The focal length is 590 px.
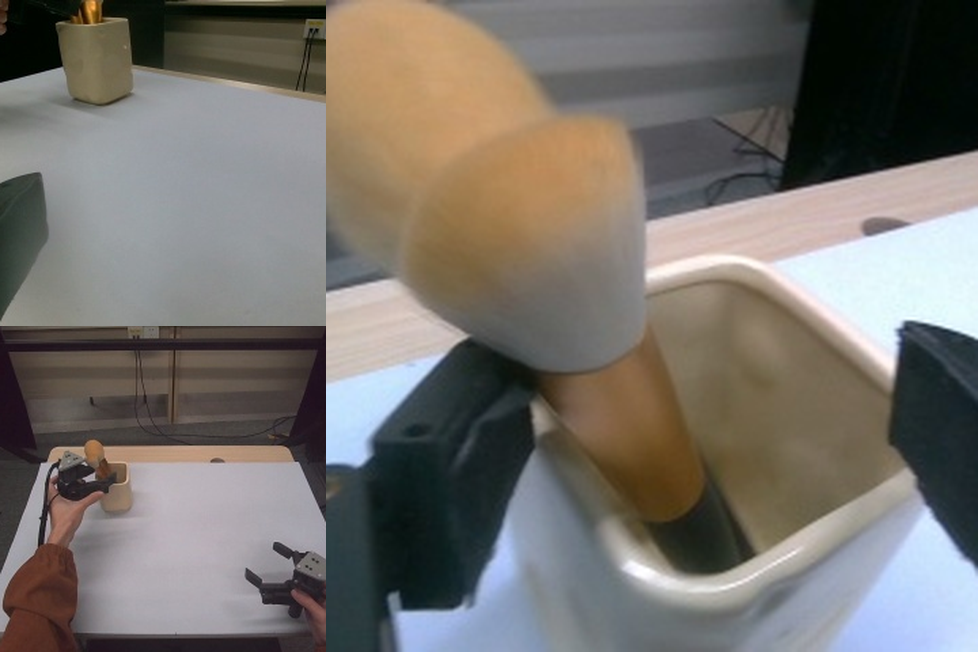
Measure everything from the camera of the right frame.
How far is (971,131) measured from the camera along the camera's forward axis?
4.226ft

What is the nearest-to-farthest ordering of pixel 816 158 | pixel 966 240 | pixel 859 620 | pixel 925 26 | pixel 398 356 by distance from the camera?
pixel 859 620 → pixel 398 356 → pixel 966 240 → pixel 925 26 → pixel 816 158

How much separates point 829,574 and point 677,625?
0.111ft

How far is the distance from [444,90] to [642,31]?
1.52 meters

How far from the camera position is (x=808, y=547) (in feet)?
0.32

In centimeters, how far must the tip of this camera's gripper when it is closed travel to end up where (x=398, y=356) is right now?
22.8

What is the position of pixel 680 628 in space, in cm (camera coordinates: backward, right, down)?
(-9.5, 0.5, 4.9)

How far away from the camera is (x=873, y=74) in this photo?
1.33m

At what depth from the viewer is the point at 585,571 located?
0.359ft

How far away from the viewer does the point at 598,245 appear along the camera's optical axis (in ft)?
0.21

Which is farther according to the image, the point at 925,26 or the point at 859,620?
the point at 925,26

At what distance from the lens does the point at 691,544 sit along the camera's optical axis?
95mm

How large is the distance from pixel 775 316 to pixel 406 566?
117mm

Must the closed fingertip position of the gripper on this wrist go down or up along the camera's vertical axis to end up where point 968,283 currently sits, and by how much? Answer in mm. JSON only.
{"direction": "up", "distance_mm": 34}

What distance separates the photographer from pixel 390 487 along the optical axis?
66 mm

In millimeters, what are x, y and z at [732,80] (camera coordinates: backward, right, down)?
(-1684, 229, -704)

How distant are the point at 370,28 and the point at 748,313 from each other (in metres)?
0.11

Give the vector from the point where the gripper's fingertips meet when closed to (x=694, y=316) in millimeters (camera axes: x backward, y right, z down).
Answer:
(-56, 2, -10)

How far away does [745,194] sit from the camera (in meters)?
1.93

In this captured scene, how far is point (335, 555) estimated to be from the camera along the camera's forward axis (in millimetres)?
54

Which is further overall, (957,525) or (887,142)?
(887,142)

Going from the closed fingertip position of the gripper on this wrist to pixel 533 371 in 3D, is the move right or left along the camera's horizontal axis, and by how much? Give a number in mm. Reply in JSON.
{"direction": "left", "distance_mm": 27}

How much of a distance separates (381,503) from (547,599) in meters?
0.10

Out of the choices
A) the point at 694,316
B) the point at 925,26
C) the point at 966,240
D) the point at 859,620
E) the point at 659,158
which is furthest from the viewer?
the point at 659,158

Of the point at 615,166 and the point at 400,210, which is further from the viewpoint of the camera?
the point at 400,210

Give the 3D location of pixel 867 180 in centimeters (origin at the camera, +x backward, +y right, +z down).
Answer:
(-51.4, 18.9, -12.7)
